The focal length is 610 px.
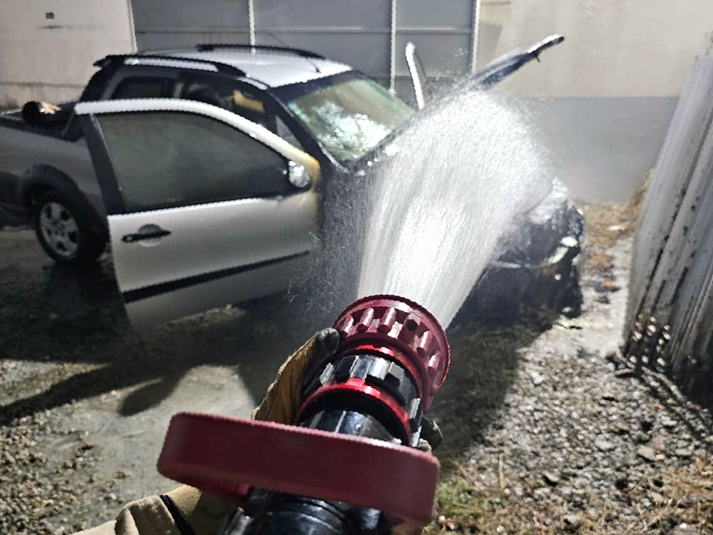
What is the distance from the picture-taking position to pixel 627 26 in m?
10.6

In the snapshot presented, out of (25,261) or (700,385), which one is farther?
(25,261)

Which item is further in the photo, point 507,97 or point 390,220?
point 507,97

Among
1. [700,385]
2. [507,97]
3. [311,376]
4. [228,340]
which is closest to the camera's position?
[311,376]

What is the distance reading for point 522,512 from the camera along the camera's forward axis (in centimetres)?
294

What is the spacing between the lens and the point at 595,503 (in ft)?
9.80

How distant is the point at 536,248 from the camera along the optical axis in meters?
4.52

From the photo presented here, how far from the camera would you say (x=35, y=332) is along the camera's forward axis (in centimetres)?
461

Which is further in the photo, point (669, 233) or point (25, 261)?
point (25, 261)

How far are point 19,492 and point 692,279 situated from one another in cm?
416

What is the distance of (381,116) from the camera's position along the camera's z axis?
17.8 ft

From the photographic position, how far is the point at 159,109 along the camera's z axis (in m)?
4.27

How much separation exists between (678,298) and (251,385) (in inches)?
114

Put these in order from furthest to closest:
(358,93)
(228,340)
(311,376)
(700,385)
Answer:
(358,93) > (228,340) > (700,385) > (311,376)

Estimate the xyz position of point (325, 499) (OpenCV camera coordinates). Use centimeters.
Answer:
(-4, 28, 73)

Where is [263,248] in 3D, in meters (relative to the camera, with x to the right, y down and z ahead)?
(-0.66, -0.13, 4.35)

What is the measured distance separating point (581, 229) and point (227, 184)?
2870 mm

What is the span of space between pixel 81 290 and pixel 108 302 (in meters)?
0.38

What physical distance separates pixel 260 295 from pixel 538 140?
7017 millimetres

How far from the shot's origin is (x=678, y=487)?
10.1ft

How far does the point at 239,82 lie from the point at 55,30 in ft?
40.1

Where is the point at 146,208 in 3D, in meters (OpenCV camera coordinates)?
(-1.39, -0.39, 4.03)

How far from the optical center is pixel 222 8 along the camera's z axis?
39.4 ft
